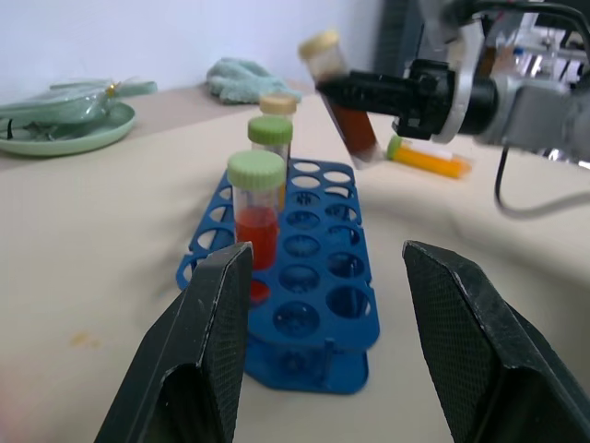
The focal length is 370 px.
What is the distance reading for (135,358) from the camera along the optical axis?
62 mm

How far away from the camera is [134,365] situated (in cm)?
6.1

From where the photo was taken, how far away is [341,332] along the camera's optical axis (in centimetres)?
20.6

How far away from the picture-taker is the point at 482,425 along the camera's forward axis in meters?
0.07

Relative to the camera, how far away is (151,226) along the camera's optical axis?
345mm

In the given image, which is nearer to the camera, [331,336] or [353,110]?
[331,336]

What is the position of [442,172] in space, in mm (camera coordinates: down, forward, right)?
(-70, 495, 201)

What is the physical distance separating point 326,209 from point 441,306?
0.24 meters

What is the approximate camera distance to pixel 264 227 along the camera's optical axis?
22.9 cm

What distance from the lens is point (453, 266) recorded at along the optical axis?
7.7 cm

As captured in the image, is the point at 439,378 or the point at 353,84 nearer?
the point at 439,378

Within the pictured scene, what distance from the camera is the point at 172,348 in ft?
0.20

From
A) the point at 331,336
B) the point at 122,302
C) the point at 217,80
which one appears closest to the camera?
the point at 331,336

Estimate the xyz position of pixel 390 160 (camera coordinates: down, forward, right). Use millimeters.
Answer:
(-91, 524, 137)

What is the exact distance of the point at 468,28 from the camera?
0.26 m

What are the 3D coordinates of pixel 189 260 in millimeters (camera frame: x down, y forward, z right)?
(26, 249, -73)

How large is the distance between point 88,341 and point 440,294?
240 mm

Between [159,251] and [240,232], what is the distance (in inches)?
4.74

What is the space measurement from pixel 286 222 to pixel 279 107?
10.3 centimetres

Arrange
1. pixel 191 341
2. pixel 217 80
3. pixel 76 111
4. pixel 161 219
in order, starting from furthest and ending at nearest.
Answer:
pixel 217 80, pixel 76 111, pixel 161 219, pixel 191 341

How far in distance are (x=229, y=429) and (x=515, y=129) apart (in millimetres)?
312

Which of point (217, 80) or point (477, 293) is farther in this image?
point (217, 80)

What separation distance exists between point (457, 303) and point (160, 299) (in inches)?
9.64
